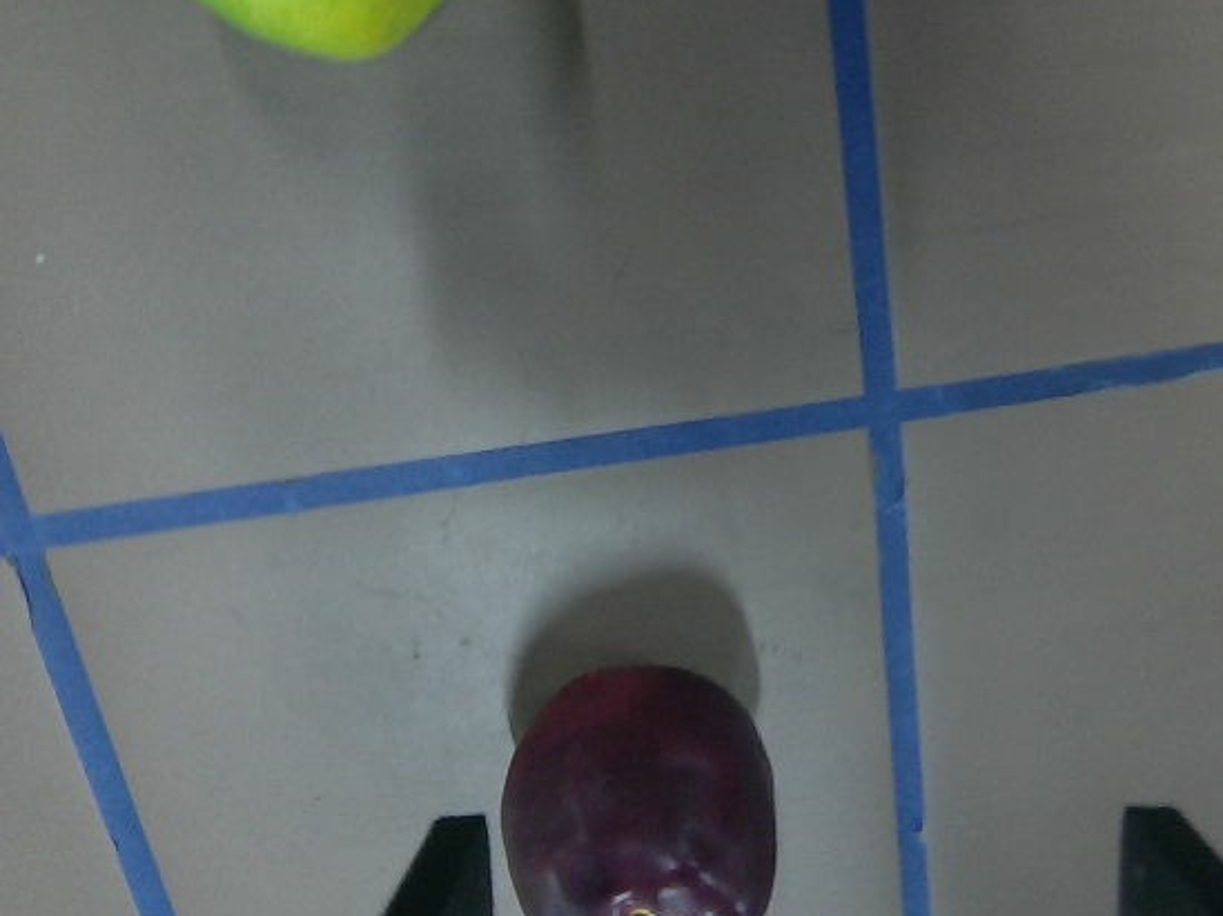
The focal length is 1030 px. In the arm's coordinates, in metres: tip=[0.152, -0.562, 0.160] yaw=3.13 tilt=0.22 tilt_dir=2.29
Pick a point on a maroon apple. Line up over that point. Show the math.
Maroon apple: at (636, 810)
Going straight down, the gripper lands at: (689, 524)
Gap right in the image ~ -0.022 m
Gap up in the image ~ -0.052 m
Image right, in the arm's axes = (cos(yaw), sin(yaw)) = (cos(3.13), sin(3.13)) = (-1.000, 0.012)
Image up, in the arm's axes = (-sin(yaw), cos(yaw)) = (-0.012, -1.000)
Move = gap right * image right + gap up * image up = -0.022 * (-1.000, 0.012) + (-0.052) * (-0.012, -1.000) = (0.023, 0.052) m
Target = tip + move = (0.152, -0.562) + (0.023, 0.052) = (0.175, -0.510) m
Distance to move = sqrt(0.023**2 + 0.052**2) = 0.057 m
Lined up before the move (within 0.02 m)? 0.057 >= 0.02, so no
